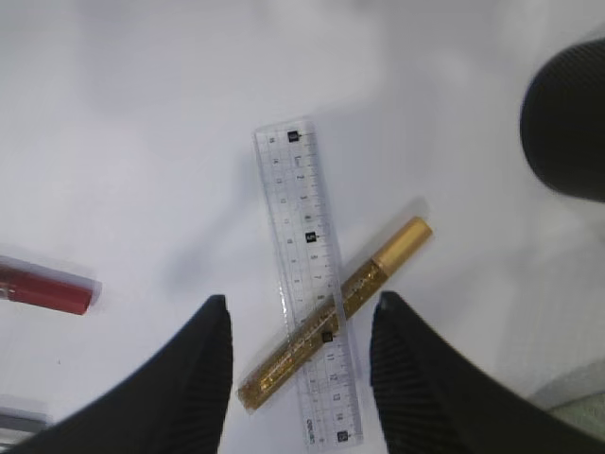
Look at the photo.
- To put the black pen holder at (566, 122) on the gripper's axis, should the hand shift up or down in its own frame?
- It's up.
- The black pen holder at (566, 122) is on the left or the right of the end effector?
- Right, no doubt.
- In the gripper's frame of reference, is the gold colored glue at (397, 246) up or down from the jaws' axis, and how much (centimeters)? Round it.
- Go 4 centimeters down.
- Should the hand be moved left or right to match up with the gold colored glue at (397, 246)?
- That's right.
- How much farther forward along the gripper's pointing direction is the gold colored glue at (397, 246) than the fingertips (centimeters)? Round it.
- About 10 centimeters, forward only.
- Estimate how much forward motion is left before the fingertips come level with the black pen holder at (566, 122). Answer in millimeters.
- 105 millimeters.
